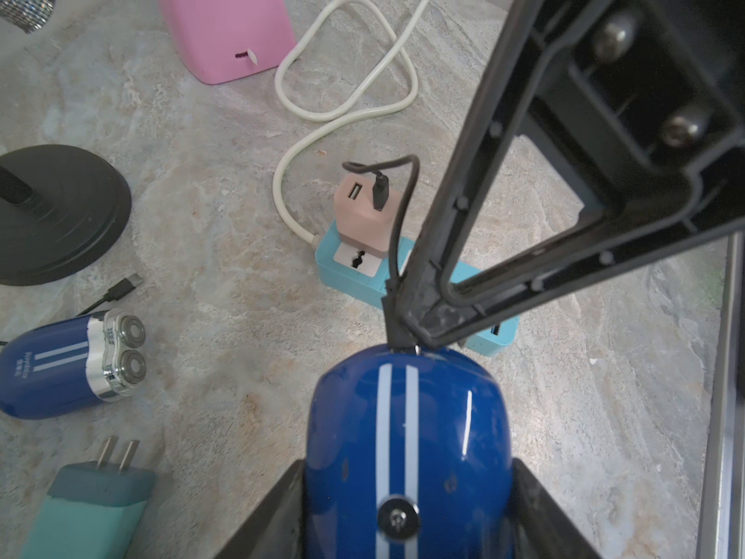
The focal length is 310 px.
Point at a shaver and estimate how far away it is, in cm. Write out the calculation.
Position in the image: (71, 365)
Edges: (58, 322), (81, 408)
Size in the image = sqrt((81 - 58)^2 + (408 - 322)^2) = 89 px
True size: about 5.0 cm
Distance from the camera = focal length * true size / size in the image = 310 * 5.0 / 89 = 17.4 cm
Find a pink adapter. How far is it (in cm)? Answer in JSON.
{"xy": [233, 37], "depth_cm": 30.0}
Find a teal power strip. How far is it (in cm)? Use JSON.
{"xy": [338, 276], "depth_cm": 22.9}
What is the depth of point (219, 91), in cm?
29.6
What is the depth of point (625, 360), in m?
0.260
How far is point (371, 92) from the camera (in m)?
0.325
